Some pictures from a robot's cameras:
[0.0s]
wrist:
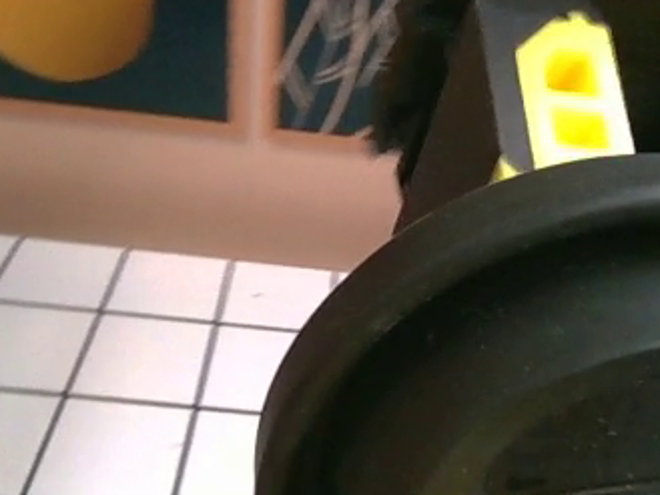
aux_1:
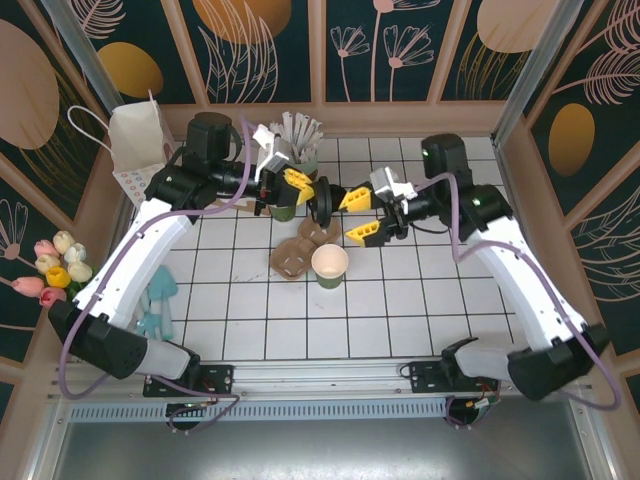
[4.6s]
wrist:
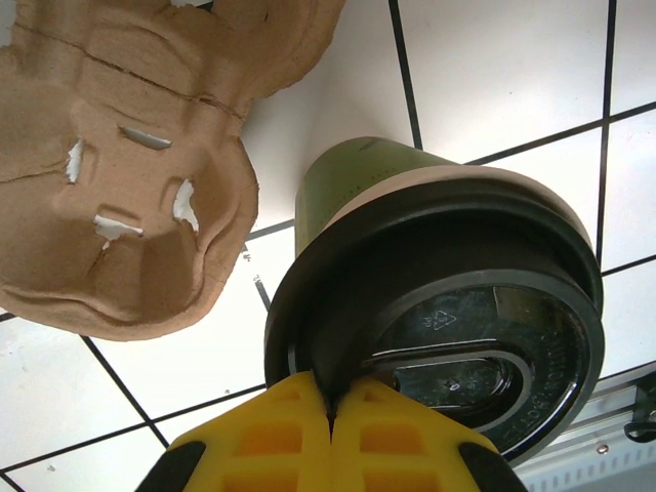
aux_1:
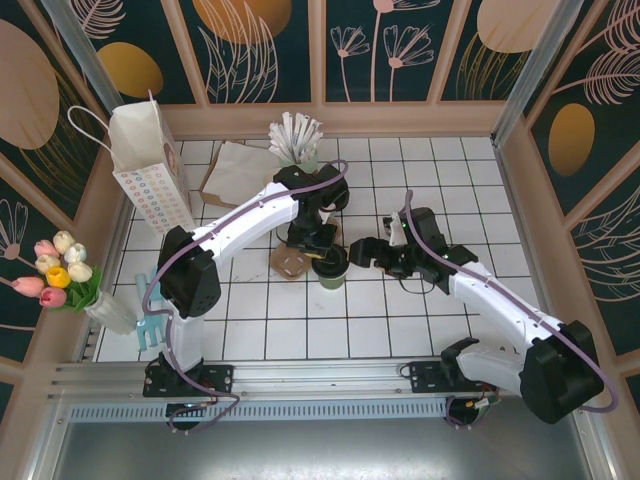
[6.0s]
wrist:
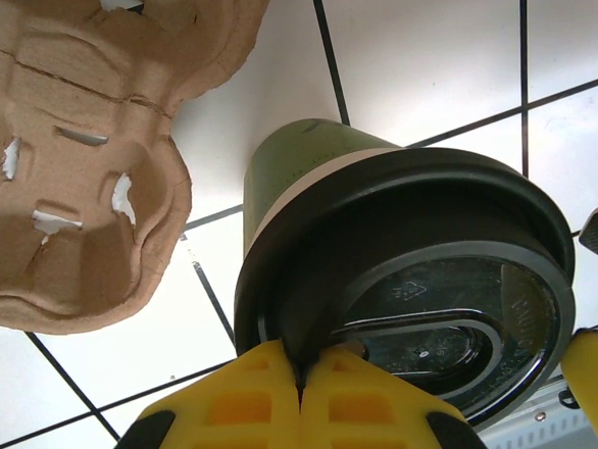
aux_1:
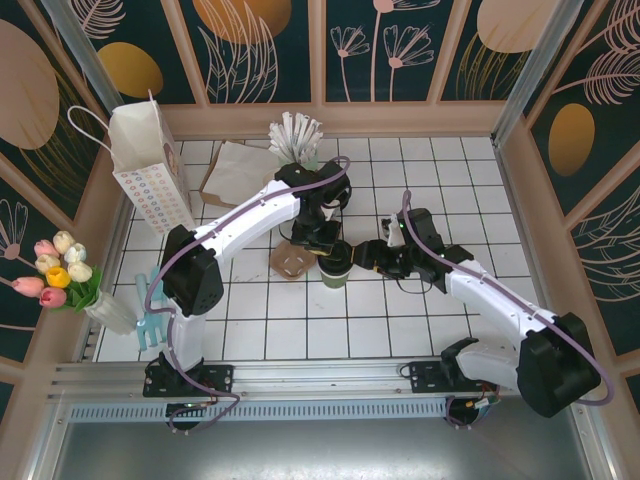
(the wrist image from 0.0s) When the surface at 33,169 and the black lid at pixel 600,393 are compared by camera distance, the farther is the surface at 33,169.
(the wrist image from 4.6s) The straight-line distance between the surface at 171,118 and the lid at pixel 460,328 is 113 mm.
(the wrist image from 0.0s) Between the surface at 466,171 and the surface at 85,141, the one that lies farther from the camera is the surface at 85,141.
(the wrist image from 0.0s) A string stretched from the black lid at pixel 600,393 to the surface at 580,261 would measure 14 mm.
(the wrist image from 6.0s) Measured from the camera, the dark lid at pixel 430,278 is 85 mm away.
